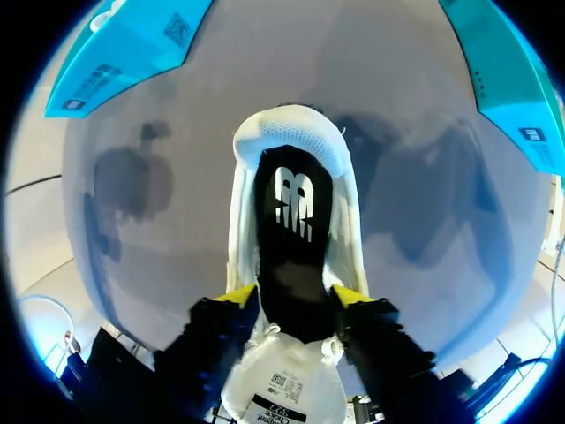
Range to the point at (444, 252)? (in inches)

7.4 in

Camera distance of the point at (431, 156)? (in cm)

16.0 cm

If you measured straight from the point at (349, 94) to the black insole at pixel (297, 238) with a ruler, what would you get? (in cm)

15.0 cm

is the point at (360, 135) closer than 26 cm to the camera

yes

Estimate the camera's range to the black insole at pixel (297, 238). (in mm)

149 mm

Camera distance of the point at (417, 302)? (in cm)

20.8 cm

